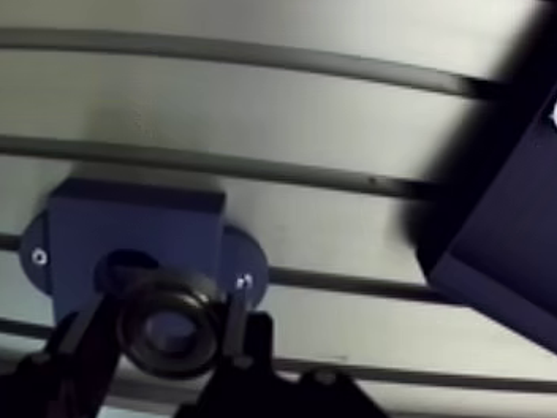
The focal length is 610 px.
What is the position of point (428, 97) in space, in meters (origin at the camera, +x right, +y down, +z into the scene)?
(0.063, -0.048, 0.249)

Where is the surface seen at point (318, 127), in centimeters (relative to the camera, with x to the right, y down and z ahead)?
(1.7, -3.5, 25.6)

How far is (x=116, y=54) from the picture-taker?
24.6cm

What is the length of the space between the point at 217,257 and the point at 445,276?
0.312 ft

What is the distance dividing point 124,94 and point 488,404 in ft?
0.81

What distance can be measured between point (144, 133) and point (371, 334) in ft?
0.47

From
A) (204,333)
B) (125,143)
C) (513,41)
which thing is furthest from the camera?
(125,143)

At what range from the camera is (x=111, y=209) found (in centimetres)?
24.4

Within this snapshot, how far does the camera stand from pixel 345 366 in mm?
307

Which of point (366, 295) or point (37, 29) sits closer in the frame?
point (37, 29)

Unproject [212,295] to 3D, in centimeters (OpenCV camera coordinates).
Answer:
(-1.9, 2.4, 17.0)

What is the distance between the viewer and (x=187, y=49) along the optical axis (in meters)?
0.25

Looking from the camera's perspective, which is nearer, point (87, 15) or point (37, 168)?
point (87, 15)

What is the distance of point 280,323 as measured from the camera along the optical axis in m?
0.29

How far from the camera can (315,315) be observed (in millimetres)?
289

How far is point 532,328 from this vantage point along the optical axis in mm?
254

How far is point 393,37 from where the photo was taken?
0.24 m

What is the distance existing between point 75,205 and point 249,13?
0.11 m

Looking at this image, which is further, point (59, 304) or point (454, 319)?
point (454, 319)

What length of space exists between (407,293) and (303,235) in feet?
0.20

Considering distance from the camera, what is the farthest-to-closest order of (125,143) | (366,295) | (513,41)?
(366,295) → (125,143) → (513,41)

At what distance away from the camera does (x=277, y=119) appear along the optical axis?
25.5 centimetres

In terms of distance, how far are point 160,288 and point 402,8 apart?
5.96 inches
